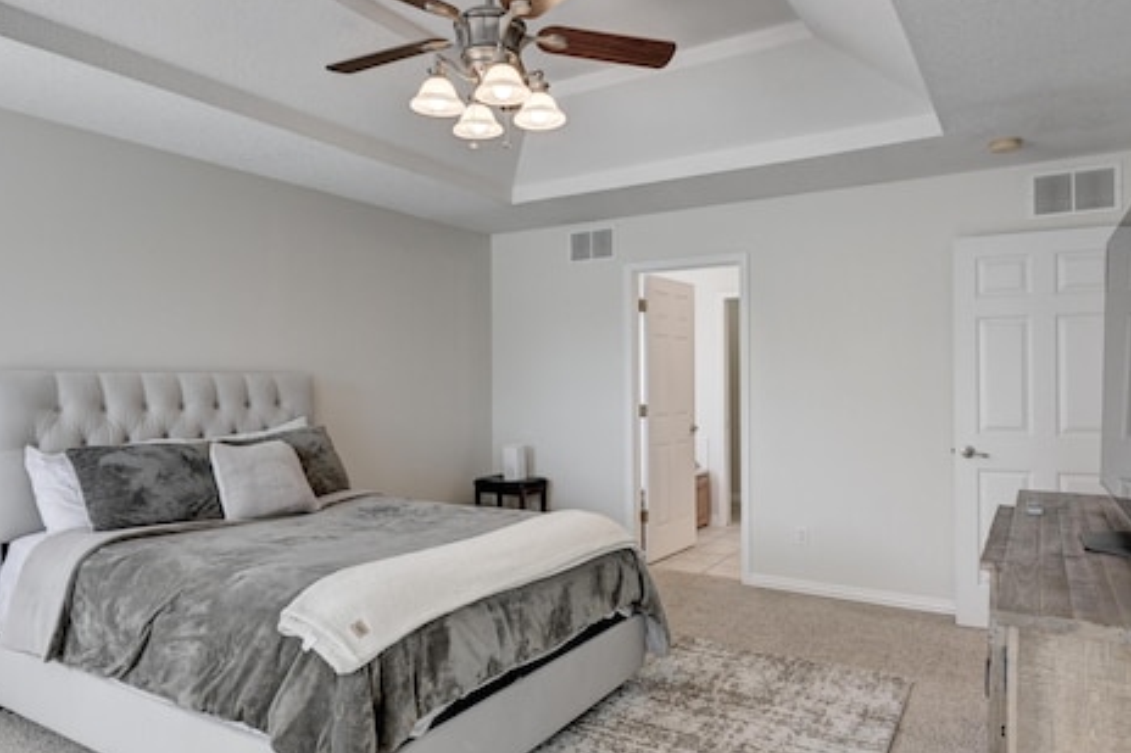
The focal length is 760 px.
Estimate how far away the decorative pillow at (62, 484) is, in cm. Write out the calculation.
Edge pixels: (30, 445), (58, 532)
Real size ≈ 37.1 cm
Apparent size = √((58 - 30)² + (532 - 445)²) = 91 px
Depth = focal length · real size / apparent size = 760 · 37.1 / 91 = 309.8 cm
